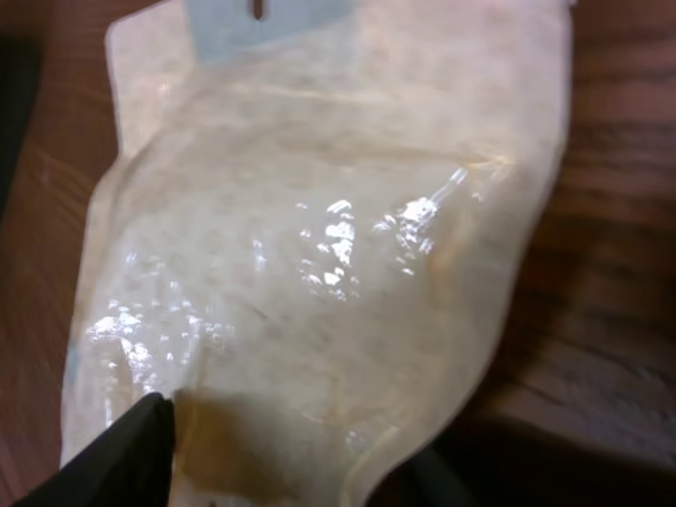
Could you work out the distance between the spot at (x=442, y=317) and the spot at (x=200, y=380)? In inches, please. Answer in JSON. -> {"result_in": 2.1}
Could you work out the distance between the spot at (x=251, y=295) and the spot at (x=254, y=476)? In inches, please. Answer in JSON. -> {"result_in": 1.6}
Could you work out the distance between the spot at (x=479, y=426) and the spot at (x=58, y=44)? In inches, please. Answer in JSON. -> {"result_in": 13.7}
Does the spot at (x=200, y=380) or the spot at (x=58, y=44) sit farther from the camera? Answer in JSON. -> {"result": "spot at (x=58, y=44)"}
